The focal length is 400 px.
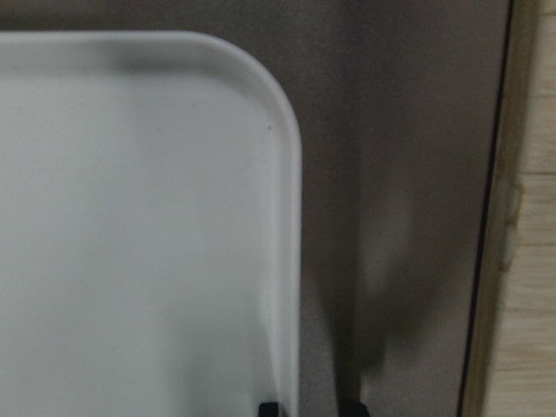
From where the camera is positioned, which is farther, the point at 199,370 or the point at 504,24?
the point at 199,370

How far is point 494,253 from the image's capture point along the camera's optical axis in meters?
0.133

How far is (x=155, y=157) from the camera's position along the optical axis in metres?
0.135

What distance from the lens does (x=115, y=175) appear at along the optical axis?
5.34 inches

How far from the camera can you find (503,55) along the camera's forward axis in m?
0.128

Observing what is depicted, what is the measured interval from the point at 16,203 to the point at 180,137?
0.199ft

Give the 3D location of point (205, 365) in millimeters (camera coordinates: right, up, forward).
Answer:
(-28, -59, 151)

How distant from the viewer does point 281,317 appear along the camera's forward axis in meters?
0.148

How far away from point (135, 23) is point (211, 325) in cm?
10.4

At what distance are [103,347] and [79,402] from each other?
0.025 m

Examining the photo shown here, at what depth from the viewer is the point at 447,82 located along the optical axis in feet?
0.426

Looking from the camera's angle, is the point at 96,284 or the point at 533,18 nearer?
the point at 533,18

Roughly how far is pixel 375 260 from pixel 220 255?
55mm

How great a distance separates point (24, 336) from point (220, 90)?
113 millimetres

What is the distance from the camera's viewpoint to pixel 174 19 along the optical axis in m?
0.123

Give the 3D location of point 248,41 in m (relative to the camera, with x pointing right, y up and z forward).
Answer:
(-0.010, 0.052, 0.125)

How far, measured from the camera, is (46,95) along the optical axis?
13.0 centimetres

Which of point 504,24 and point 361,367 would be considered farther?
point 361,367

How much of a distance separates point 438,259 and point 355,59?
0.075 m

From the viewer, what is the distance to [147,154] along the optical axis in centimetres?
13.5

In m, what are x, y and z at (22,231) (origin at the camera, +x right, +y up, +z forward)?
(-0.089, -0.008, 0.138)
